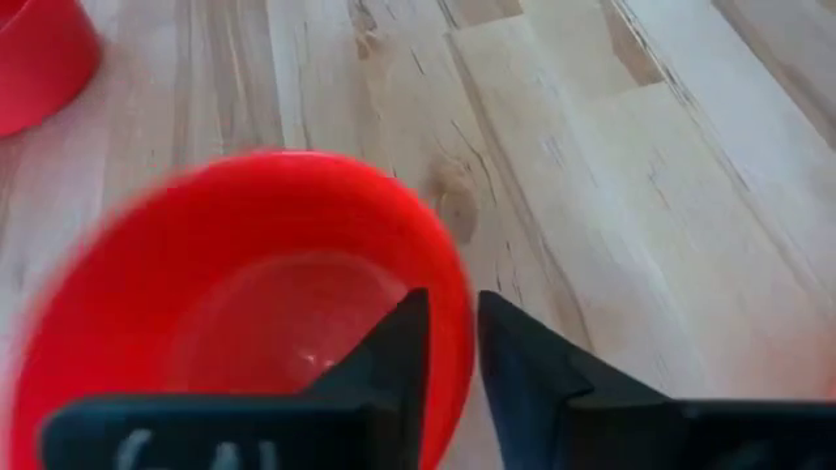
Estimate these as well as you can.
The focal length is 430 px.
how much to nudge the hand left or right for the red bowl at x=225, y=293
70 mm left

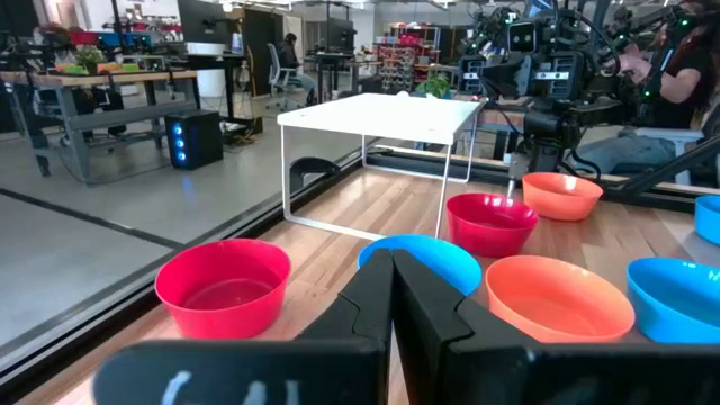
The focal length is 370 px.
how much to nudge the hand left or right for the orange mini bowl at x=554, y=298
181 mm right

